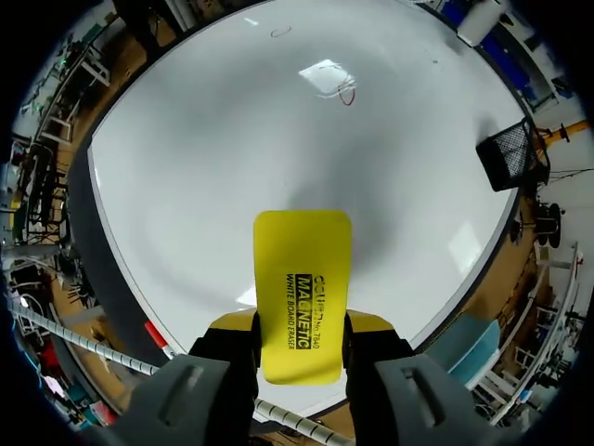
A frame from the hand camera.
[request] whats closer to the camera the surface at [316, 96] or the surface at [335, 248]
[reply] the surface at [335, 248]
[request] Compute the depth of the surface at [337, 312] in camera coordinates. Write numbers in words.
[reply] nine centimetres
[request] What distance separates the surface at [363, 114] from the surface at [307, 331]? Write numbers in words.
[reply] twenty centimetres
[request] Please identify which of the surface at [307, 331] and the surface at [249, 290] is nearest the camera.
[reply] the surface at [307, 331]
[request] Depth check: which is nearer the camera, the surface at [363, 114] or the surface at [342, 344]?
[reply] the surface at [342, 344]
[request] What's the 3D distance the surface at [249, 290] to the surface at [342, 344]? Write numbers in words.
[reply] eleven centimetres
